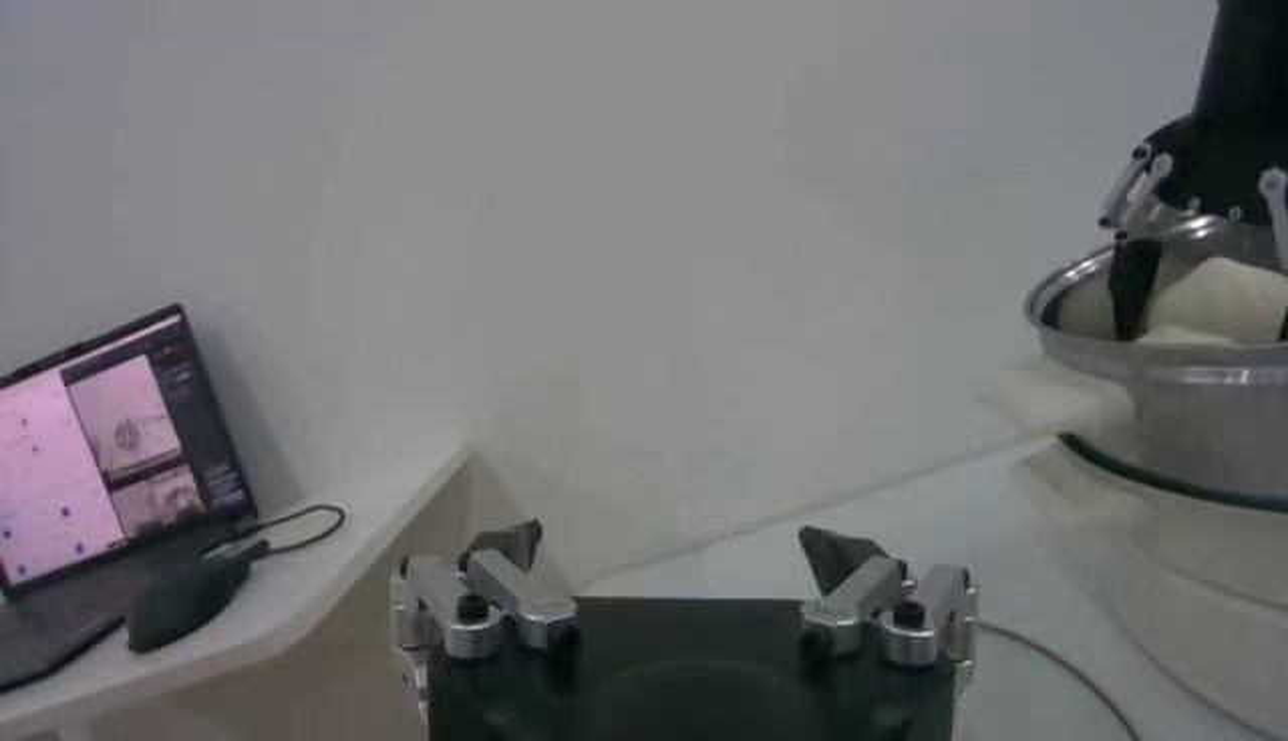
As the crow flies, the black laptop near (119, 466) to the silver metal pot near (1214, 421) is thirty-nine inches.
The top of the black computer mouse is ten inches above the tabletop.
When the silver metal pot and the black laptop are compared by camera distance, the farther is the black laptop.
